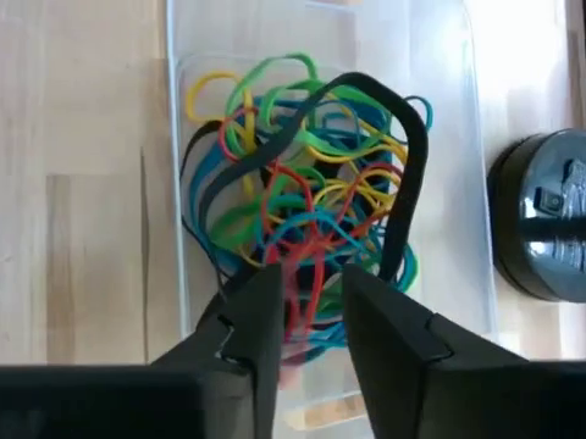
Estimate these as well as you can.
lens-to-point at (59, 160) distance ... 7.5 inches
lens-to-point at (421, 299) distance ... 10.5 inches
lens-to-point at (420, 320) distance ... 2.9 inches
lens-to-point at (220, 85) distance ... 8.7 inches
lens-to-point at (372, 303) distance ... 3.3 inches
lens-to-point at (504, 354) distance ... 2.5 inches
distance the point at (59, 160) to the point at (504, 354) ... 7.9 inches
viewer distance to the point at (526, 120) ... 12.3 inches
